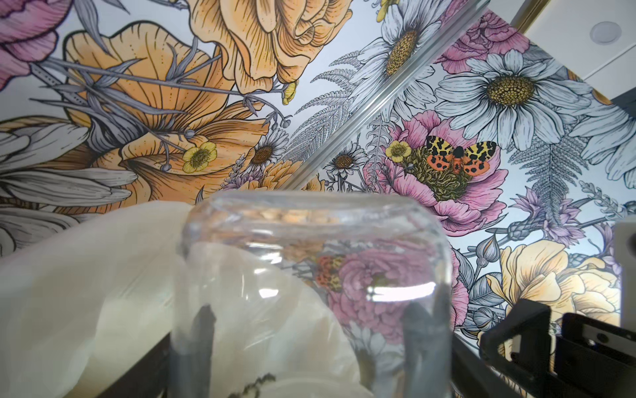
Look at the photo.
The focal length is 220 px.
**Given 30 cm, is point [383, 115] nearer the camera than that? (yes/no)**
no

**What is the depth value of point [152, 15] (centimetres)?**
19.9

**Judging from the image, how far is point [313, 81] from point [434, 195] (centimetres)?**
41.1

